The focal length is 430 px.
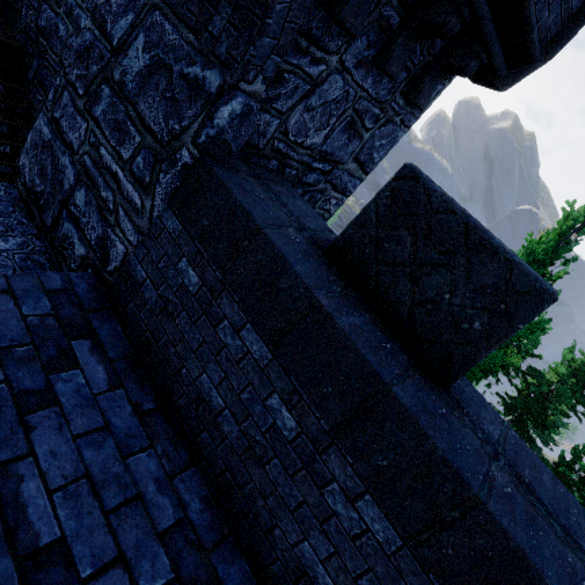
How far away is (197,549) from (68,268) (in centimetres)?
284

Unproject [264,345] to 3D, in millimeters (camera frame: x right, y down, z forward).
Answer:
(-203, 361, 3164)

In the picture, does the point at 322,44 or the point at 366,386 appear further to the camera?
the point at 322,44

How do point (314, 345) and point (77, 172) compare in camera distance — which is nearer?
point (314, 345)

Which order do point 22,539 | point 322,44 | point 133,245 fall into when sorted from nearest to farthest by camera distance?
point 22,539 < point 322,44 < point 133,245

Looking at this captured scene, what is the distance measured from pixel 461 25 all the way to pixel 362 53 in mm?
968

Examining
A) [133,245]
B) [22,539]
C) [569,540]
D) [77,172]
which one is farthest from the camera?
[77,172]

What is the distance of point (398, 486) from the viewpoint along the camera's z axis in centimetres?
271

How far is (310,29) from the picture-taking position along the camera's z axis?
3.23 m

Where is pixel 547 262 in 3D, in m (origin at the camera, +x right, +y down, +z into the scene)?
(4.90, -0.64, 8.49)

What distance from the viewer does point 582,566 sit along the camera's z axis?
2.68 m

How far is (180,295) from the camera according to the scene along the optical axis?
359cm

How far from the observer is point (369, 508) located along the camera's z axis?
2.82m

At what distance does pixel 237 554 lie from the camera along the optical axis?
10.8 feet

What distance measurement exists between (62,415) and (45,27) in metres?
7.80

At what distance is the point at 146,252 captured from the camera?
379 centimetres

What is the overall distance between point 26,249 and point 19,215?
557 mm

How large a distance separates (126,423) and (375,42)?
3913 mm

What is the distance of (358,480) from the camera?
9.34ft

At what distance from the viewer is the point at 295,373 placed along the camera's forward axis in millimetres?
3037

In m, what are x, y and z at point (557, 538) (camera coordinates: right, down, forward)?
(1.50, 1.37, 2.72)

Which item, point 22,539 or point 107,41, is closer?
point 22,539

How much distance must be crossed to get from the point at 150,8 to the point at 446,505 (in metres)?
4.39
